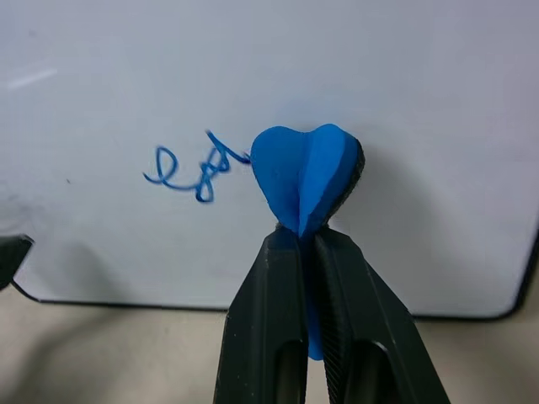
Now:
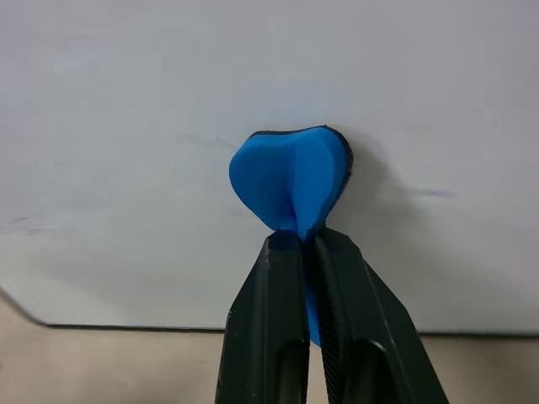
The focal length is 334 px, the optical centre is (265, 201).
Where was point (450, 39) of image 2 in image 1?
[432, 48]
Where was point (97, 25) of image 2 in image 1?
[146, 21]
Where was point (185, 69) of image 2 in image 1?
[215, 61]
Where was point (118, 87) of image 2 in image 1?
[157, 73]
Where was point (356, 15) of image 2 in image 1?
[357, 24]
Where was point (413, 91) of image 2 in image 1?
[402, 89]
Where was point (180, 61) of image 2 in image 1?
[212, 54]
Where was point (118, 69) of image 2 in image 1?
[159, 58]
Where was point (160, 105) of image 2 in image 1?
[191, 90]
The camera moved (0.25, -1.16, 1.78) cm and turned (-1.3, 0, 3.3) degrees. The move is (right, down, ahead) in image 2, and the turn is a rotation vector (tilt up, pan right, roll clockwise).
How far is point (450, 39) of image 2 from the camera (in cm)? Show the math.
In image 1: (432, 48)
Lens distortion: small
Corrected for the turn = (432, 48) rotated by (1.3, 0, -3.3) degrees = (424, 29)
Parallax in x = 424 - 450 = -26 px
Pixels from centre = 424 - 265 = 159 px
Depth = (focal length × move right - pixels from centre × move ahead) / parallax = (334 × 0.25 - 159 × 1.78) / (-26) = (83.5 - 283.02) / (-26) = -199.52 / (-26) = 7.7 cm
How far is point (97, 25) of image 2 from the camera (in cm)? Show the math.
In image 1: (146, 21)
Lens distortion: small
Corrected for the turn = (146, 21) rotated by (1.3, 0, -3.3) degrees = (134, 18)
Parallax in x = 134 - 97 = 37 px
Pixels from centre = 134 - 265 = -131 px
Depth = (focal length × move right - pixels from centre × move ahead) / parallax = (334 × 0.25 - (-131) × 1.78) / 37 = (83.5 - (-233.18)) / 37 = 316.68 / 37 = 8.6 cm
